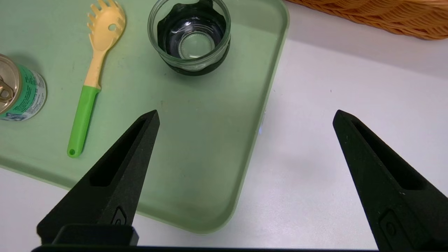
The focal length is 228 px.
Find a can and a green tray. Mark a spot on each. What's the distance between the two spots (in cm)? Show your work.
Can: pixel (20, 94), depth ≈ 22.1 cm
Green tray: pixel (217, 147), depth ≈ 24.1 cm
Difference across the image ≈ 19.9 cm
Depth difference = 24.1 - 22.1 = 2.0 cm
Straight-line distance = √(difference across the image² + depth difference²) = √(19.9² + 2.0²) = 20.0 cm
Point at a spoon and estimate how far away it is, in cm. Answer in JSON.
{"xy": [96, 66], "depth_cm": 24.1}
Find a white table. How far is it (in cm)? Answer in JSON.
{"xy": [315, 139], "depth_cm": 24.2}
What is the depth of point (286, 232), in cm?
22.9
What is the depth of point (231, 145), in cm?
24.1
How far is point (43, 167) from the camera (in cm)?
24.1
